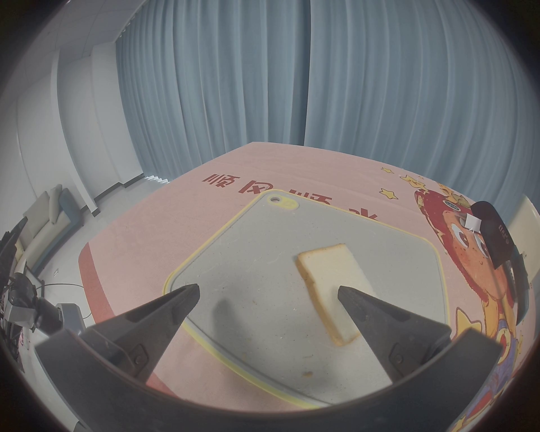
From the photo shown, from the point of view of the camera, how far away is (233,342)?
0.078 meters

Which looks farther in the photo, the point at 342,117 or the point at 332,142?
the point at 332,142

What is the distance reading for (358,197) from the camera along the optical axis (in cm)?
21.1

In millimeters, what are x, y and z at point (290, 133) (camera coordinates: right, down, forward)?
(134, -533, 864)

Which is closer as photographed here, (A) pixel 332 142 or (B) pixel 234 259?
(B) pixel 234 259

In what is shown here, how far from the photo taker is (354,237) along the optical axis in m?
0.147

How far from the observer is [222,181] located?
0.853ft

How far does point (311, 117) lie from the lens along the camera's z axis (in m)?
0.741

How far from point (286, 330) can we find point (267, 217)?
0.120m

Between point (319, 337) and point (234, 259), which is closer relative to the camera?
point (319, 337)

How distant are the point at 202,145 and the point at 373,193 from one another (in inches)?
59.76

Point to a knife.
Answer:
(495, 233)

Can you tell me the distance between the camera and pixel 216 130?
1135 mm

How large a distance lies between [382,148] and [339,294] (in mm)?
979

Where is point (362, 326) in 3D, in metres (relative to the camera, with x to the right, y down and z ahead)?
(0.054, 0.064, 0.063)

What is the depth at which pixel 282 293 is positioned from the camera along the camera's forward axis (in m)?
0.106

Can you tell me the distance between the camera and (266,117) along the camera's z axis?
0.868m

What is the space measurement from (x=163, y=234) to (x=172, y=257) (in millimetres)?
46
